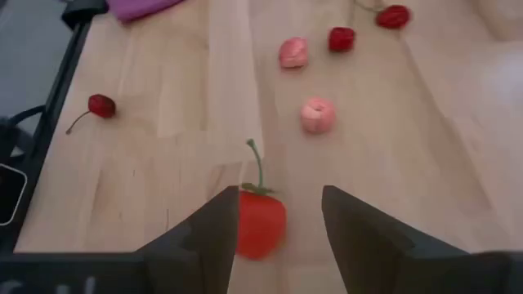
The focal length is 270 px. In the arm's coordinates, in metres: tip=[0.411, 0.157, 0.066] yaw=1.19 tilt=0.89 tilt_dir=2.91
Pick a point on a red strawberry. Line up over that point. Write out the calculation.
Red strawberry: at (261, 224)
Going straight down, the gripper lands at: (297, 234)
Gap right in the picture ≈ -0.019 m
Gap up in the picture ≈ 0.000 m
Picture right, in the arm's axes = (cos(yaw), sin(yaw)) = (cos(1.19), sin(1.19)) = (0.372, 0.928)
Picture up, in the arm's axes = (-sin(yaw), cos(yaw)) = (-0.928, 0.372)
Move = gap right × picture right + gap up × picture up = -0.019 × (0.372, 0.928) + 0.000 × (-0.928, 0.372) = (-0.007, -0.018) m
Target = tip + move = (0.411, 0.157) + (-0.007, -0.018) = (0.404, 0.139) m
Distance to move = √((-0.007)² + (-0.018)²) = 0.019 m
Lined up before the move (within 0.02 m)? 0.019 < 0.02, so yes
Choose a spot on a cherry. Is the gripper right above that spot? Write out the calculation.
Cherry: at (101, 104)
Going straight down, the gripper lands at: (297, 234)
Gap right in the picture ≈ -0.163 m
Gap up in the picture ≈ 0.111 m
Picture right, in the arm's axes = (cos(yaw), sin(yaw)) = (cos(1.19), sin(1.19)) = (0.372, 0.928)
Picture up, in the arm's axes = (-sin(yaw), cos(yaw)) = (-0.928, 0.372)
Move = gap right × picture right + gap up × picture up = -0.163 × (0.372, 0.928) + 0.111 × (-0.928, 0.372) = (-0.164, -0.110) m
Target = tip + move = (0.411, 0.157) + (-0.164, -0.110) = (0.247, 0.047) m
Distance to move = √((-0.164)² + (-0.110)²) = 0.197 m
Lined up (within 0.02 m)? 0.197 ≥ 0.02, so no
